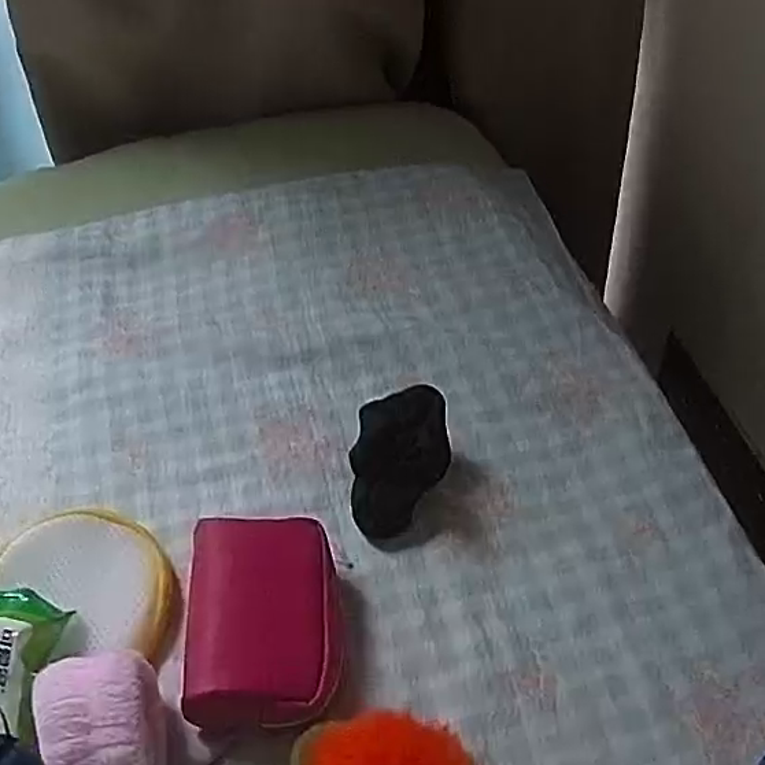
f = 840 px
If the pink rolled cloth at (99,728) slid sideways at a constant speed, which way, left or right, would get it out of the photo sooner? left
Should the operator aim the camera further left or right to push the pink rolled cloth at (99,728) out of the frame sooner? right
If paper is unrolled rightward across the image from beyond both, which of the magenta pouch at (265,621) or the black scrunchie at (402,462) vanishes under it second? the black scrunchie
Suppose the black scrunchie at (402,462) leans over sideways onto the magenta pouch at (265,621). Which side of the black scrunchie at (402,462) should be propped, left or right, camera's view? left
